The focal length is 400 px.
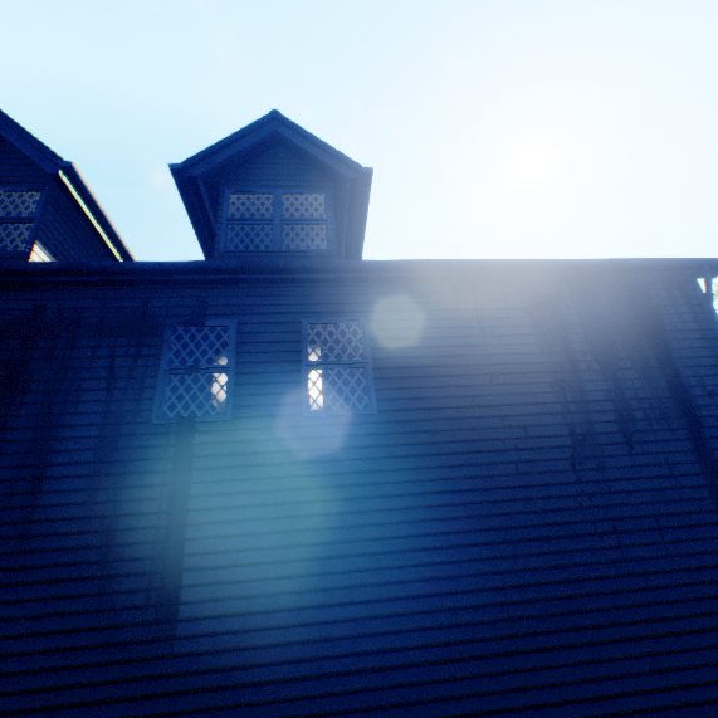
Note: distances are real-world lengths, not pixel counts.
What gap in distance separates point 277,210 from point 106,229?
346 cm

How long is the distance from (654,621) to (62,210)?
36.7 feet

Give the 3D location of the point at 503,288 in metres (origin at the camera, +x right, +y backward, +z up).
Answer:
(2.48, -6.89, 1.20)

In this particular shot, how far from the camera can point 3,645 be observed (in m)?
4.27

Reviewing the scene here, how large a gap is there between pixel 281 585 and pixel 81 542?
2.42 meters

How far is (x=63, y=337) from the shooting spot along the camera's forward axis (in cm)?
585

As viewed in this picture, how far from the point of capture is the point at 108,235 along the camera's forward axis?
8.09 m

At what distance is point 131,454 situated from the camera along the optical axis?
5221 millimetres

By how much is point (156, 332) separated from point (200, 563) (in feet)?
10.8

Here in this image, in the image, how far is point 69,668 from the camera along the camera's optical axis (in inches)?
166

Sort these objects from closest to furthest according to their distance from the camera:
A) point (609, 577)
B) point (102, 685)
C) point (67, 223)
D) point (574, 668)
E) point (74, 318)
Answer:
point (102, 685) < point (574, 668) < point (609, 577) < point (74, 318) < point (67, 223)

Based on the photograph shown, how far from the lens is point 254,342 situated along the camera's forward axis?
607cm

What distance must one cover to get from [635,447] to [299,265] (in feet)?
18.6

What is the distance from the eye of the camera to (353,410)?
5674 mm

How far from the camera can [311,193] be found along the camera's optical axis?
7.77 m

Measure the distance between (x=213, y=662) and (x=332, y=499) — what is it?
2.11 m

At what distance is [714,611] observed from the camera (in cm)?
495

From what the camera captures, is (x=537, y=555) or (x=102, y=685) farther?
(x=537, y=555)

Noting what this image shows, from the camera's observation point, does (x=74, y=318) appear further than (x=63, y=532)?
Yes

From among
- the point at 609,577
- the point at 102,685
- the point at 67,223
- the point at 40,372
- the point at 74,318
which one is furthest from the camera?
the point at 67,223

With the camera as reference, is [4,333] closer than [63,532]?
No

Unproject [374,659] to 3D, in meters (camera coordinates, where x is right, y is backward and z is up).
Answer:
(0.17, -4.47, -3.37)

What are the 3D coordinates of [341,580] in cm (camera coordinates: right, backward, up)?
(-21, -478, -265)
